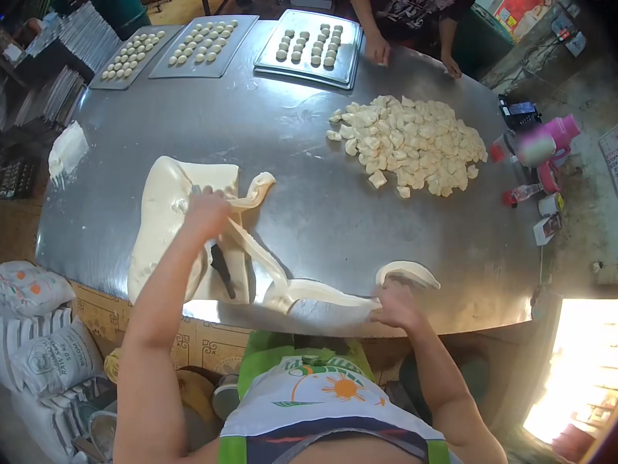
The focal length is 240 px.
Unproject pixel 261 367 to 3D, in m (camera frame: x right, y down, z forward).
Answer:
(-0.119, 0.346, 0.528)

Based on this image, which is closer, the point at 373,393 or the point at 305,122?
the point at 373,393

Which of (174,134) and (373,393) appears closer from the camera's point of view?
(373,393)

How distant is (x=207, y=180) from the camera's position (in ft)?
1.867

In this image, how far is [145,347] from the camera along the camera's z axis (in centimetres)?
25.0

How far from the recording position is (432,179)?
0.673 metres

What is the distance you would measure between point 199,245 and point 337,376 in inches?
13.14

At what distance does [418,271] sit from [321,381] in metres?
0.437

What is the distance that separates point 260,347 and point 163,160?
1.968 ft

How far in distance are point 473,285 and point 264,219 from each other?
28.19 inches

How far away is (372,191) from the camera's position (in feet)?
2.157

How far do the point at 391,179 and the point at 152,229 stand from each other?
67.3 centimetres

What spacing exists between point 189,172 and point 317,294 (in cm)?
45.7

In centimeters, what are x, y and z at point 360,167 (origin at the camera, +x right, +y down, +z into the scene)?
(14.9, -18.6, 66.1)

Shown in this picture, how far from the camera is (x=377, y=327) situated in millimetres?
589

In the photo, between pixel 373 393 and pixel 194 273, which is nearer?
pixel 373 393

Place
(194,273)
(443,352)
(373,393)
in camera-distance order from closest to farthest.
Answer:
1. (373,393)
2. (443,352)
3. (194,273)

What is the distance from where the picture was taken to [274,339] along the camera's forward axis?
66.7 centimetres

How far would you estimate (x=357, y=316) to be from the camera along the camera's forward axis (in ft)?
1.938

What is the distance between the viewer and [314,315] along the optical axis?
592 millimetres

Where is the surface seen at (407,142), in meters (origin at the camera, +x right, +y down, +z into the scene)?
(0.283, -0.255, 0.606)

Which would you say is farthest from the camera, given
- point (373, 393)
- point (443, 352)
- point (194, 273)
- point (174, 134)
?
point (174, 134)

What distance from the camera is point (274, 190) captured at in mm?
622
